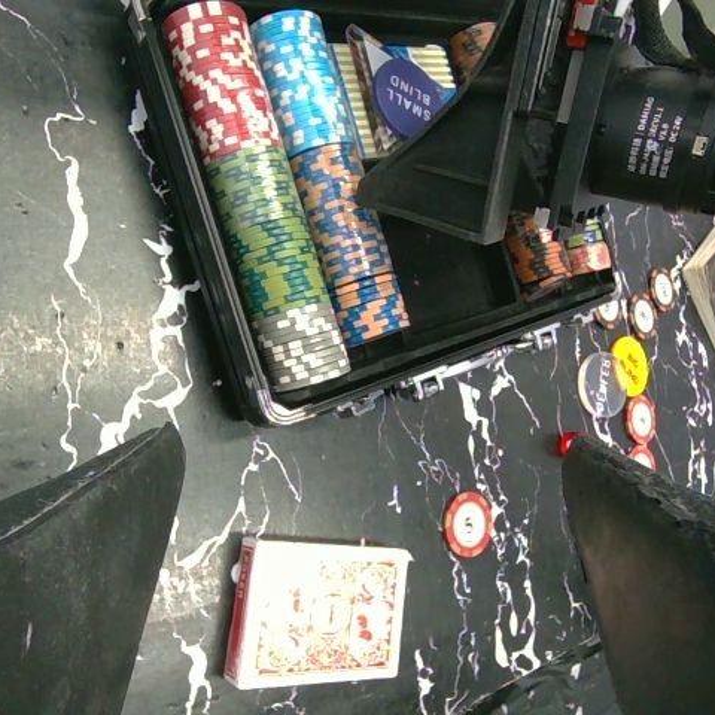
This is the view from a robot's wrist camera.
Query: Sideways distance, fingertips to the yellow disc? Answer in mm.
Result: right 211 mm
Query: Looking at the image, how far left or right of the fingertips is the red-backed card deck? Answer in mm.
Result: left 25 mm
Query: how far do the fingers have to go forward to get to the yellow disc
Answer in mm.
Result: 258 mm
